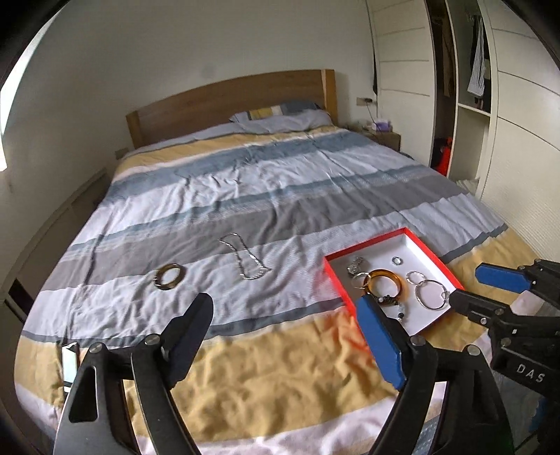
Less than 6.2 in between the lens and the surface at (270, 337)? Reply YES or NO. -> NO
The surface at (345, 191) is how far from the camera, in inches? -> approximately 24.8 in
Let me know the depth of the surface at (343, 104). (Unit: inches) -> approximately 67.3 in
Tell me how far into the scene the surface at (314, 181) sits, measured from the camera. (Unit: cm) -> approximately 71.9 cm
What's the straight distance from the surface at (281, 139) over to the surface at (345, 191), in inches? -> approximately 32.9 in
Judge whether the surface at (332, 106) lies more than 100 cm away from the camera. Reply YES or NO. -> YES
